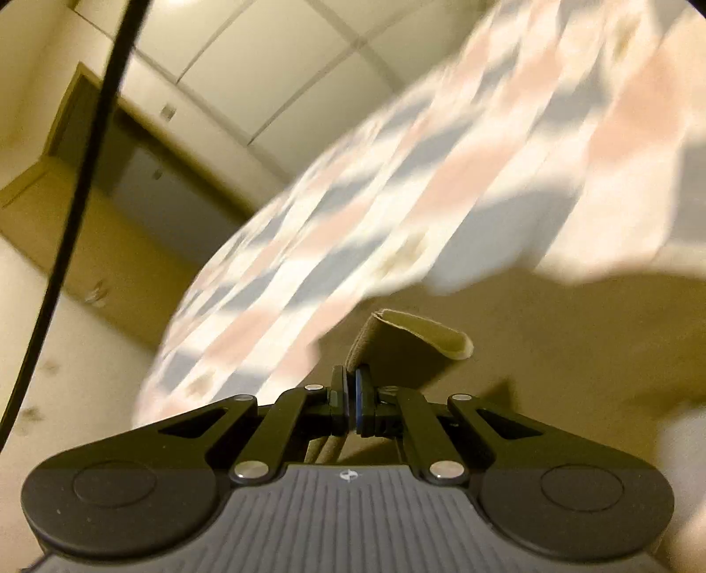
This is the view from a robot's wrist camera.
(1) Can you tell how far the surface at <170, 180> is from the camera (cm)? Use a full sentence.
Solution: From where the picture was taken, the surface at <170, 180> is about 289.9 cm away.
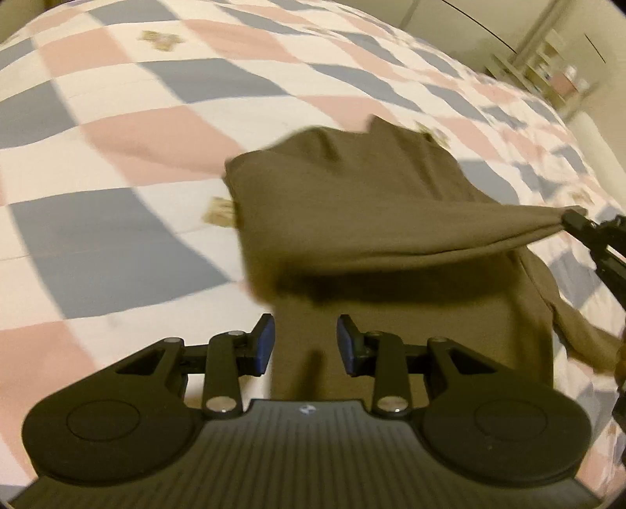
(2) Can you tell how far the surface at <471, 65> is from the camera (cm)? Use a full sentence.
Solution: From where the picture was taken, the surface at <471, 65> is about 152.6 cm away.
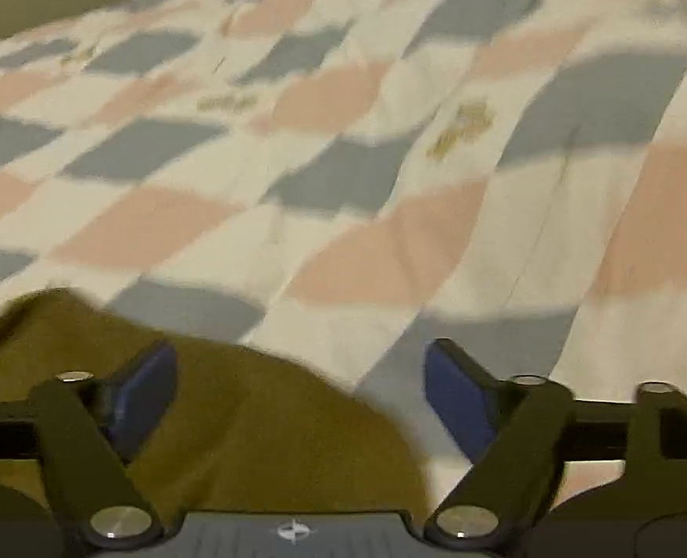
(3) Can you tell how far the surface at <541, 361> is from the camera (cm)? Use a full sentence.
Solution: From where the picture was taken, the surface at <541, 361> is about 40.6 cm away.
